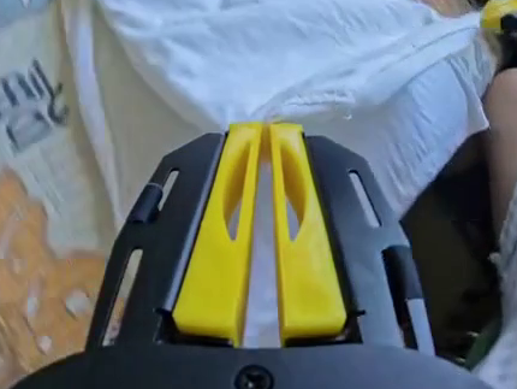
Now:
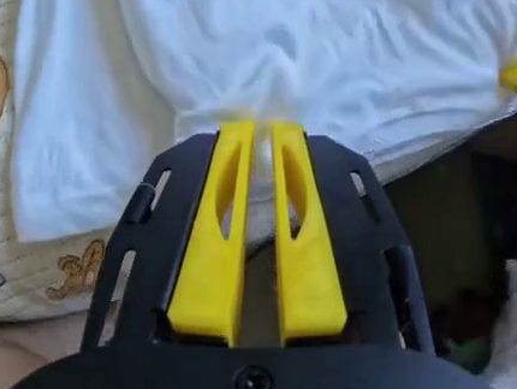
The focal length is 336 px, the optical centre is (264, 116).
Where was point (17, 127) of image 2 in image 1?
hidden
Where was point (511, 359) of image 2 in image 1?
out of view
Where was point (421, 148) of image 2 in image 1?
[403, 207]
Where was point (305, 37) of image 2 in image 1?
hidden
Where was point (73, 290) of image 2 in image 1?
out of view
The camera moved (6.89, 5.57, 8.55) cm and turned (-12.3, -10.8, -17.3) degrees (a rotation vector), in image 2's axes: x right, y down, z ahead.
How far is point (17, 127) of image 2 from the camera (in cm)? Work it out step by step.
Match in image 1: hidden, so can't triangulate
Estimated depth ≈ 15.7 cm
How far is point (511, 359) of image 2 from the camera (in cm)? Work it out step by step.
Match in image 1: out of view, so can't triangulate
Estimated depth ≈ 18.2 cm
